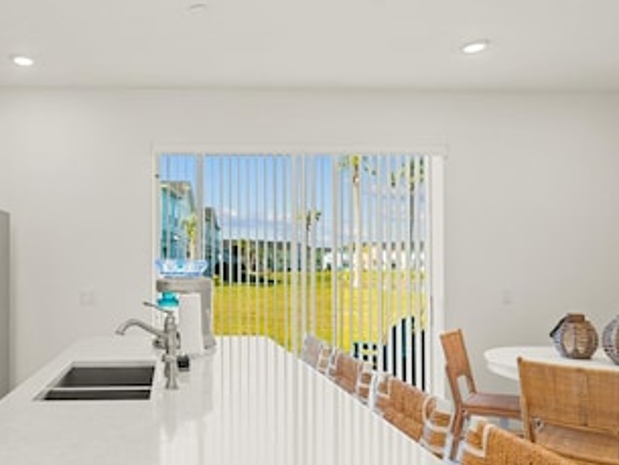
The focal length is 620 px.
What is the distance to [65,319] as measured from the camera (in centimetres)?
431

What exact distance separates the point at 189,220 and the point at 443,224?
1.95 m

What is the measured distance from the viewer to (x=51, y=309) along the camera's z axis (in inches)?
169

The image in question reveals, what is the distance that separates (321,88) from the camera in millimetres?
4814

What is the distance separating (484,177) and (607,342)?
1865 mm

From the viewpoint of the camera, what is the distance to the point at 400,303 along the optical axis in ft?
17.0

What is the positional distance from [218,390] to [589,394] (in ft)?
6.07

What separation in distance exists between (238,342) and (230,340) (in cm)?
10

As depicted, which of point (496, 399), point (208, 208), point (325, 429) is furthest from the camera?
point (208, 208)

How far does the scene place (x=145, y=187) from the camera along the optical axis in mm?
4513

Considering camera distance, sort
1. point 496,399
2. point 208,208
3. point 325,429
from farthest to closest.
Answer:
point 208,208 > point 496,399 > point 325,429

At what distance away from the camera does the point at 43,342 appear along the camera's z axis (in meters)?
4.27

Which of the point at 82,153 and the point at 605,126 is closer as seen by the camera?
the point at 82,153

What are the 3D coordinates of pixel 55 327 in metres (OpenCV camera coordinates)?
(-1.87, 0.70, 4.29)

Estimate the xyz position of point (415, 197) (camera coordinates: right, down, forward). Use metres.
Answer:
(0.80, -0.27, 5.24)

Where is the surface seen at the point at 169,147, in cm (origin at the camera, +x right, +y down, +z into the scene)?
(-106, -64, 456)

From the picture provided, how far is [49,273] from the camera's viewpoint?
4312 mm

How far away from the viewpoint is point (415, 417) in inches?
65.9

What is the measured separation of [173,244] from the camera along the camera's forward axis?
4.75m

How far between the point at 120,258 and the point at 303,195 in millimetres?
1511

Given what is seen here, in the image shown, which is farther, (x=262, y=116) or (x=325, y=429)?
(x=262, y=116)

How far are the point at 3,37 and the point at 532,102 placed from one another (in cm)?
391
